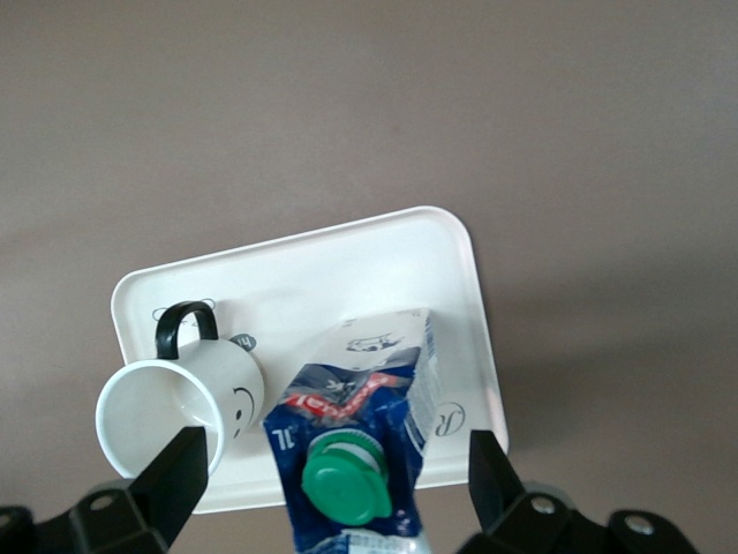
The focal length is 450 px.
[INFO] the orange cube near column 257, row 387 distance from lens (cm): No orange cube in view.
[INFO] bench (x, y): Not in the image.
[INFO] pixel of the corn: Corn not found.
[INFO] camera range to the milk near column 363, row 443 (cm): 17
